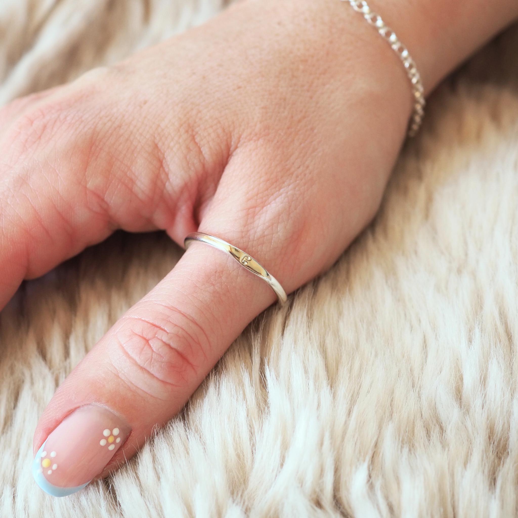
The z-distance from the camera to the silver ring located at (x=239, y=259) is 5.0 inches.
The spot at (x=481, y=275) is at a depth of 5.2 inches.
Relative to the camera, the spot at (x=20, y=136) sits at a depth of 5.4 inches.
